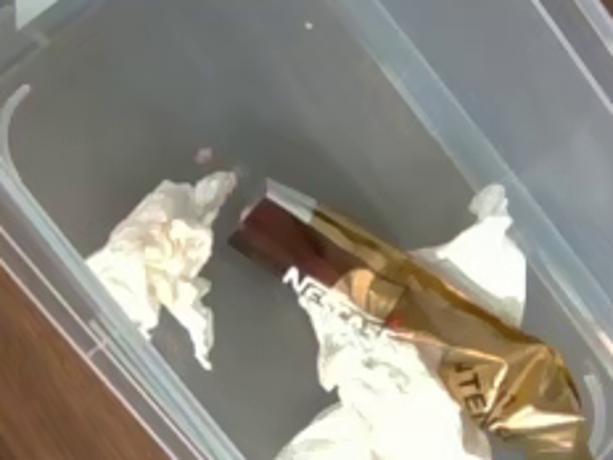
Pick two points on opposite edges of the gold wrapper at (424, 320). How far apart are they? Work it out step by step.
True span: about 15.6 cm
Opposite edges: (259, 199), (585, 438)
Span in the image = sqrt((585 - 259)^2 + (438 - 199)^2) = 404 px
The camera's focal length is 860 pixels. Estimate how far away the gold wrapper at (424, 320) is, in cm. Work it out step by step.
Depth = focal length * true span / span in the image = 860 * 15.6 / 404 = 33.2 cm
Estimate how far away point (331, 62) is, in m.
0.367
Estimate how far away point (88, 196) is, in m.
0.342
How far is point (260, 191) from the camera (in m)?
0.323
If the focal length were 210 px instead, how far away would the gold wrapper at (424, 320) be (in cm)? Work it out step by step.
Depth = focal length * true span / span in the image = 210 * 15.6 / 404 = 8.1 cm
